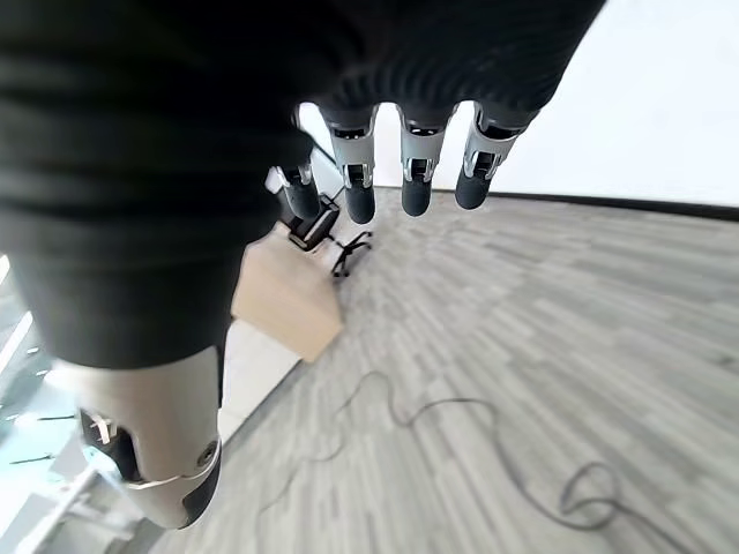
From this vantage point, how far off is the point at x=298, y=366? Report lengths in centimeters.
209.3 cm.
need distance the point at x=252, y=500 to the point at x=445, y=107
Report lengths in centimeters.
181.4 cm.
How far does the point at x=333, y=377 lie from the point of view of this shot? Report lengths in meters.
1.712 m.
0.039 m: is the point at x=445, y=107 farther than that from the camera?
Yes.
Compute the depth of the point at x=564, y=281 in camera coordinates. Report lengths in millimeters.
1054 mm.
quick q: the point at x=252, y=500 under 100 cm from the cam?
No.
